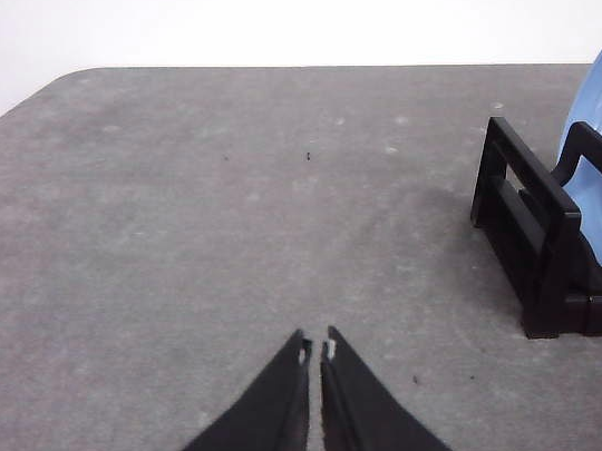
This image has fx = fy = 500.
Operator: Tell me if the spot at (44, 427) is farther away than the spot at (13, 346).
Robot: nope
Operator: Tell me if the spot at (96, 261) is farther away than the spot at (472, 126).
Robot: nope
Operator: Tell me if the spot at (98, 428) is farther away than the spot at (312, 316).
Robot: nope
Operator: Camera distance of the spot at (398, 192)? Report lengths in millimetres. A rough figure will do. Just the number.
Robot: 411
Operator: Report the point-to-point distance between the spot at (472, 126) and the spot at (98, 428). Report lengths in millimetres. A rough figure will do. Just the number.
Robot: 432
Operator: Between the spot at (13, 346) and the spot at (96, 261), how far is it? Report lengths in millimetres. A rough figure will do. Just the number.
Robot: 79
